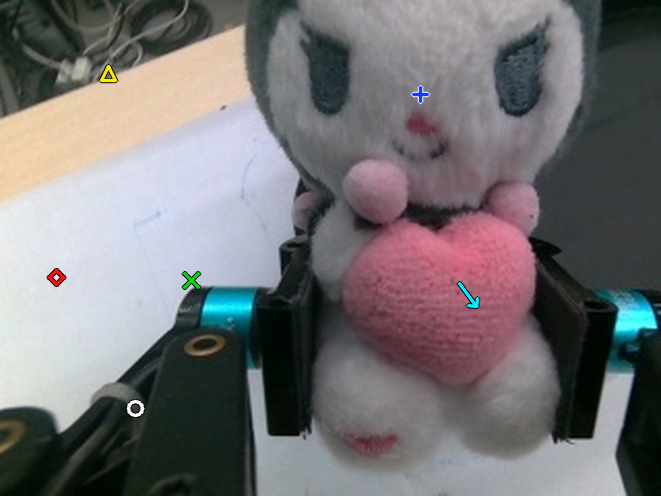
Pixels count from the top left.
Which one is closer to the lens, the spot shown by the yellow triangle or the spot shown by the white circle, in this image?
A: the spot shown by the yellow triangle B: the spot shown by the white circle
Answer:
B
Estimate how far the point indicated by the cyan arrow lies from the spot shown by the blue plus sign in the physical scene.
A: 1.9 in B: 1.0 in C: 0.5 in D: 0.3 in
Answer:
B
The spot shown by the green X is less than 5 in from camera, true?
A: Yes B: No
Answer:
B
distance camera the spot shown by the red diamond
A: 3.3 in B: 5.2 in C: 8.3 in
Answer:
C
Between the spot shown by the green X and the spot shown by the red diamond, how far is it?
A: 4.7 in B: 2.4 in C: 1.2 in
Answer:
B
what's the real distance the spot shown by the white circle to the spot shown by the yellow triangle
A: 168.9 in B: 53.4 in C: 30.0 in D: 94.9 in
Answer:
B
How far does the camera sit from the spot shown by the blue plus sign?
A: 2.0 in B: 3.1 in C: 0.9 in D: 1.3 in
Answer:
A
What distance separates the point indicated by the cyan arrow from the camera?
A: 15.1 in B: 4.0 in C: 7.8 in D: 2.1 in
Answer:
D
